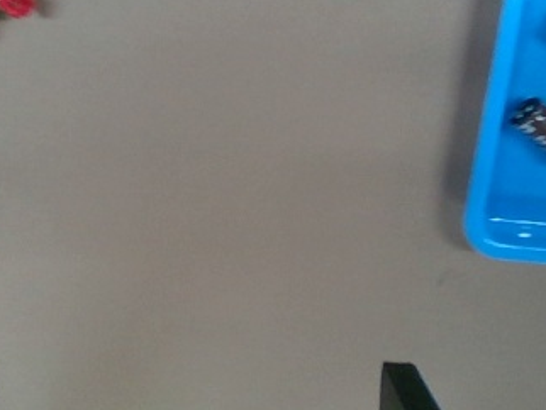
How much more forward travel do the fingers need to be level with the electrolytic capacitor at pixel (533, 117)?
359 millimeters ahead.
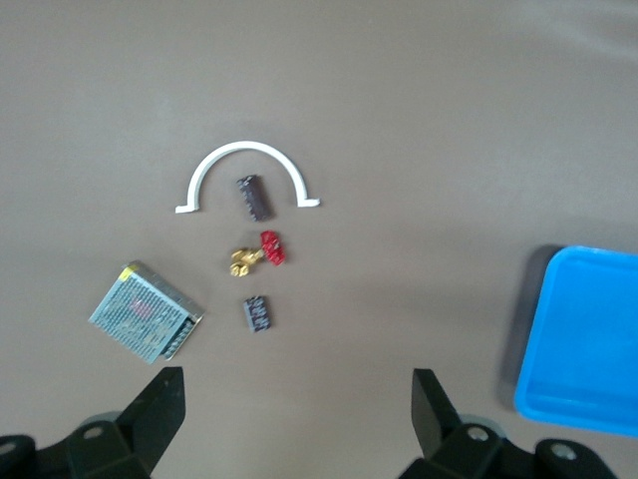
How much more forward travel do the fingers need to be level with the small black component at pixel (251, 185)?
377 millimeters ahead.
